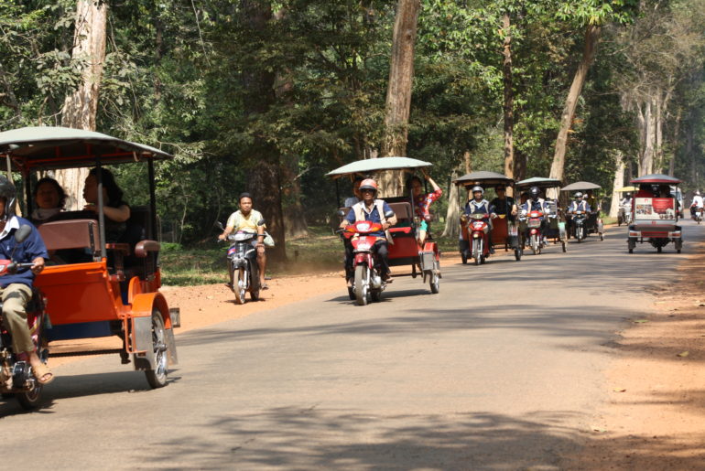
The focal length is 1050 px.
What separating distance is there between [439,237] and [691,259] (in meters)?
29.9

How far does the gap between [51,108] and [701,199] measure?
4961cm

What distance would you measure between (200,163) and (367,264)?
2969 cm

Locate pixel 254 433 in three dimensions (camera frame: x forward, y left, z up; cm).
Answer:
(725, 68, -138)

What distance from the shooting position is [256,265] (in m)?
19.6

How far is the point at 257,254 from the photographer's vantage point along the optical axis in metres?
20.2

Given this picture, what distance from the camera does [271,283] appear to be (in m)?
25.2

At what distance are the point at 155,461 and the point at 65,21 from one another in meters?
19.1

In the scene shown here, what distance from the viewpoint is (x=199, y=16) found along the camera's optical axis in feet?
107

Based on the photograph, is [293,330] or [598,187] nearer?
[293,330]

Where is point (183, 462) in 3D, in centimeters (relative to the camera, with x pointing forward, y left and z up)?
(645, 104, -140)

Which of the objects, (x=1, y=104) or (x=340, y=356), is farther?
(x=1, y=104)

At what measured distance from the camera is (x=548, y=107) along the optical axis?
5222cm

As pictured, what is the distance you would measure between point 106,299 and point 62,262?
605mm

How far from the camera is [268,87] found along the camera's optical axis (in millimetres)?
30297

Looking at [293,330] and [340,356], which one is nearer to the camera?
[340,356]

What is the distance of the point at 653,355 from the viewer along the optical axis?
35.9ft

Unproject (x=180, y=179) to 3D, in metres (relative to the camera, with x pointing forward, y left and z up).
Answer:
(44.12, 7.24, 2.36)

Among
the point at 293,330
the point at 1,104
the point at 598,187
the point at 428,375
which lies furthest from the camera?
the point at 598,187

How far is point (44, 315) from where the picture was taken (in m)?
8.91

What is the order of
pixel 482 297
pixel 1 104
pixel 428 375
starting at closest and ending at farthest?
pixel 428 375 < pixel 482 297 < pixel 1 104

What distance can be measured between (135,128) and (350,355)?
800 inches

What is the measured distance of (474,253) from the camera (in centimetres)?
2727
